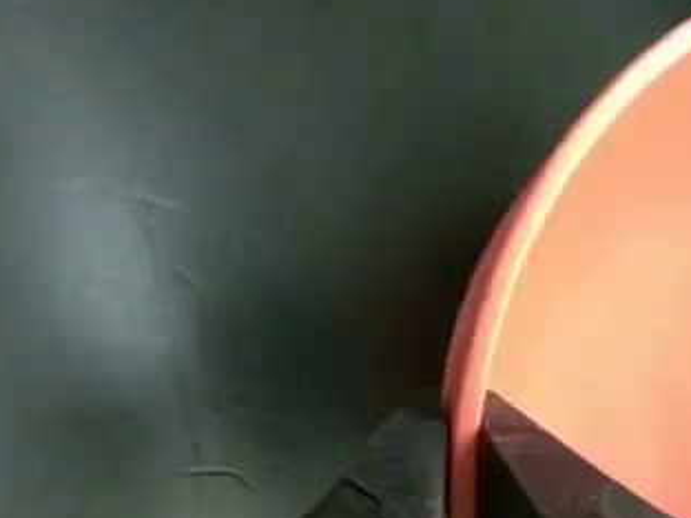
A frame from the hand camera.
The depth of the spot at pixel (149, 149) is 176 mm.
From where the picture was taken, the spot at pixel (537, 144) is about 185 mm away.
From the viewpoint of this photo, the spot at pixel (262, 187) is 177 mm away.
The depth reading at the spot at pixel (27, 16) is 176 mm.
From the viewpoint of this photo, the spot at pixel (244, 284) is 175 mm away.
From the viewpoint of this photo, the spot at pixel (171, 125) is 177 mm away.
